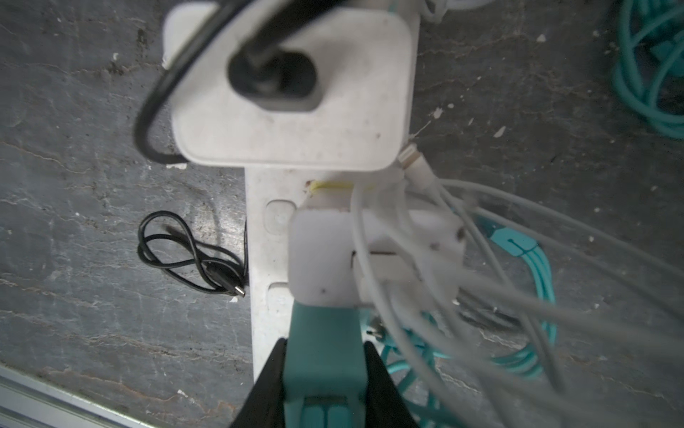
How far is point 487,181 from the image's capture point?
0.141 metres

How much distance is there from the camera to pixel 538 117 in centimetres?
13.2

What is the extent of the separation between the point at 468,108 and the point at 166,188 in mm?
184

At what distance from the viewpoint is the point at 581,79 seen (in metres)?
0.127

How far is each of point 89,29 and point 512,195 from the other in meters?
0.256

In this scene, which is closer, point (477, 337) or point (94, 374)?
point (477, 337)

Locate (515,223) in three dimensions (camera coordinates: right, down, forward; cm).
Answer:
(11.4, 0.5, 14.5)

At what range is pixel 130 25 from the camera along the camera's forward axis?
0.131m

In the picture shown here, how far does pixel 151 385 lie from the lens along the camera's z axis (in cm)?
18.6

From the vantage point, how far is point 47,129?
5.72 inches

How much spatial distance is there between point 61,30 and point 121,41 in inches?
1.34

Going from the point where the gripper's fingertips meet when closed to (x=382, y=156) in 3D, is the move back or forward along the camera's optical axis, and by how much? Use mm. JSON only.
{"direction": "back", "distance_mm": 35}

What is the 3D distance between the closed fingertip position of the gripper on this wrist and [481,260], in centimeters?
11.6

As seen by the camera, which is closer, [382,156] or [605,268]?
[382,156]

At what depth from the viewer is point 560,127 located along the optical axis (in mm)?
133

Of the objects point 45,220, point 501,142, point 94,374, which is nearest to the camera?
point 501,142

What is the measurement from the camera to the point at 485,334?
163 millimetres

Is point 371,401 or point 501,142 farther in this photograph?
point 501,142

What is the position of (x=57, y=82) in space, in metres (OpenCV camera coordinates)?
(-0.157, -0.072, 0.139)

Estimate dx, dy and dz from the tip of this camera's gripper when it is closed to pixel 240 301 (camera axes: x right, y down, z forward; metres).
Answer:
(-0.059, 0.006, 0.071)

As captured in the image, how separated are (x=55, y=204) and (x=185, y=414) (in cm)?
17.2

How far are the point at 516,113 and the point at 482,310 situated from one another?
116 millimetres

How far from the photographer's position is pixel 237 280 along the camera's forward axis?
0.156 meters

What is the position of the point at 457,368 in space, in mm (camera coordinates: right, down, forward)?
(93, 103, 170)

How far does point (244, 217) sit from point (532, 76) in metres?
0.179

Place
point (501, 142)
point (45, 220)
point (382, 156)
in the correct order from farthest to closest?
point (45, 220), point (501, 142), point (382, 156)

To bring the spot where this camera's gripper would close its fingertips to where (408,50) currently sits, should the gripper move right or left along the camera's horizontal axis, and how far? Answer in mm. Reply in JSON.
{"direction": "right", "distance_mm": 19}
